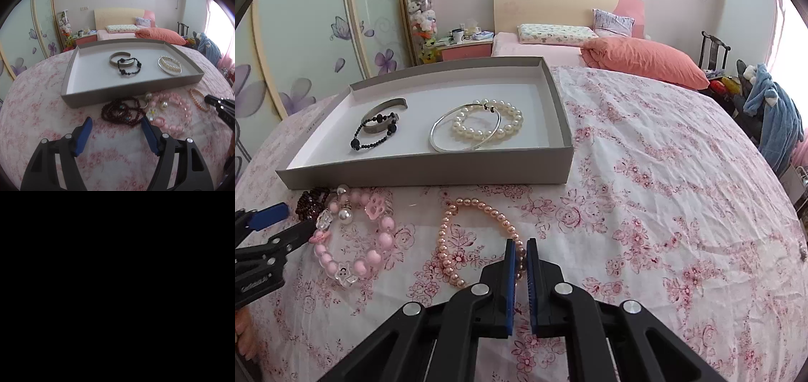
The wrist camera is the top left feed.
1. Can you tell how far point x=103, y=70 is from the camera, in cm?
19.2
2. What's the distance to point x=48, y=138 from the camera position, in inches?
3.9
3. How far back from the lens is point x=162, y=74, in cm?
18.4
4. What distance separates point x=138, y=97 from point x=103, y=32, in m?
1.837
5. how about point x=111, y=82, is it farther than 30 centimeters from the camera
No
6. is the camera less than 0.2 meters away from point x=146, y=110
Yes
